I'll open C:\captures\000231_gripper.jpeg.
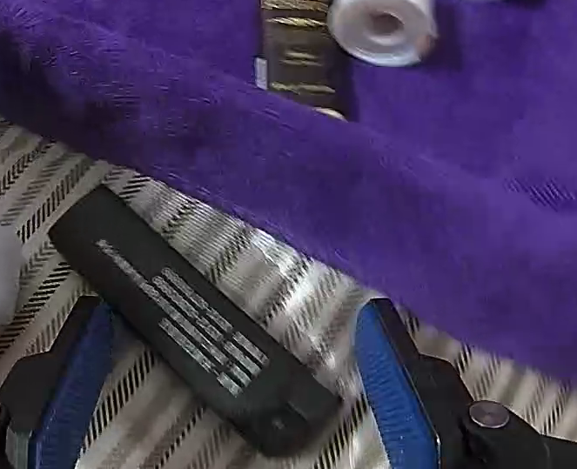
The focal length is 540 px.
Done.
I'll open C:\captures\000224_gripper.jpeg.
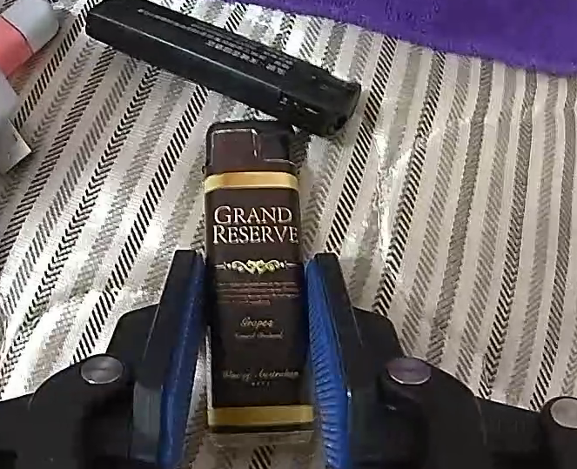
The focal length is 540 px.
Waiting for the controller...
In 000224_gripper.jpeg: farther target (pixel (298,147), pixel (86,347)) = pixel (298,147)
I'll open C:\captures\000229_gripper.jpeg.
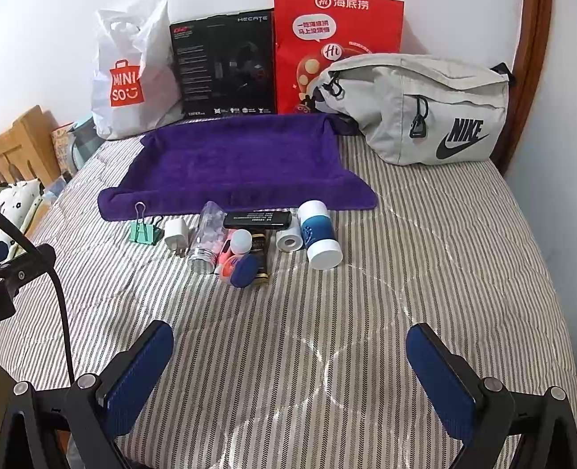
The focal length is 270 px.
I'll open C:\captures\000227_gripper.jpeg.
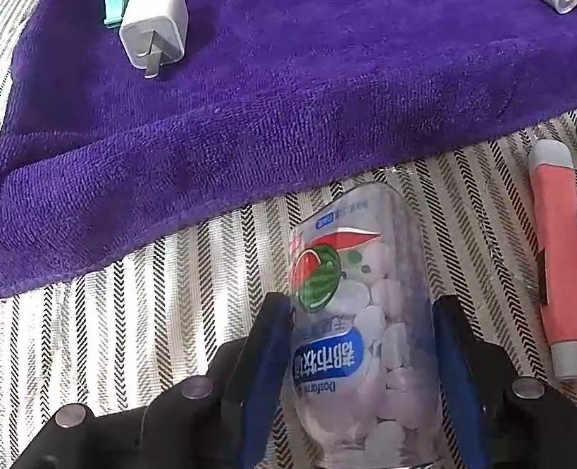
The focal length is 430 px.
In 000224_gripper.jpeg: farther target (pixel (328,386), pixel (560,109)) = pixel (560,109)
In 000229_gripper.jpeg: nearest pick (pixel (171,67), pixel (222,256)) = pixel (222,256)
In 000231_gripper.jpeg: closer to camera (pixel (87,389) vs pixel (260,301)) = pixel (87,389)
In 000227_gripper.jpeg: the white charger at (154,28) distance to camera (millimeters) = 161
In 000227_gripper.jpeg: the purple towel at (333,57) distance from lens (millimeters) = 172
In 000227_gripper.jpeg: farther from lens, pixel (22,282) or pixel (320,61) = pixel (320,61)
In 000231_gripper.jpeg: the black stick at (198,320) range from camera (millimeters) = 116
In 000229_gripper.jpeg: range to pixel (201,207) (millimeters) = 348
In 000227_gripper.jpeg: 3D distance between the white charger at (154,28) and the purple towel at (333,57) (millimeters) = 79
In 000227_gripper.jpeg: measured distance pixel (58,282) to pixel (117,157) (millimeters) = 57
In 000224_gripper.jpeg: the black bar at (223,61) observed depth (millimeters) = 135
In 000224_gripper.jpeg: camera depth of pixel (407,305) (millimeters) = 130
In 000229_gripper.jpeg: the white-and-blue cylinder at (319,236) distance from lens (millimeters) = 283
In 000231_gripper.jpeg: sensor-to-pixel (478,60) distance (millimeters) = 162
